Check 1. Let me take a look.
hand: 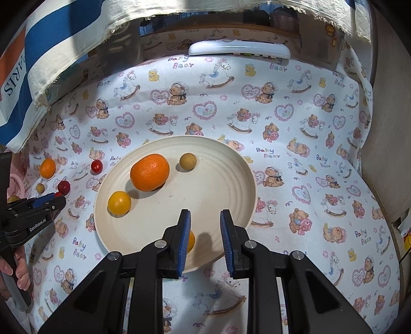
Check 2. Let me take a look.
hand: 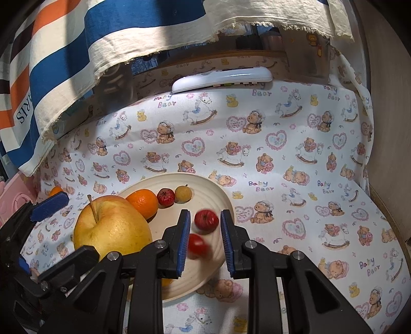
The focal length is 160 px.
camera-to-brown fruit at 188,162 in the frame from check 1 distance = 8.0 in
